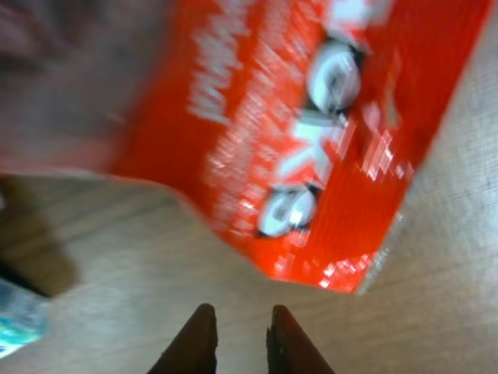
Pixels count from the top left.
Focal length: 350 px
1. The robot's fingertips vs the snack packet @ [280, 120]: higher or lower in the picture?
lower
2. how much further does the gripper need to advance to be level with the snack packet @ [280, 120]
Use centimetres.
1.4
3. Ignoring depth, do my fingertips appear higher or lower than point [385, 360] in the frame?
higher
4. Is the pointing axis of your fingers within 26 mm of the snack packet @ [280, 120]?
no
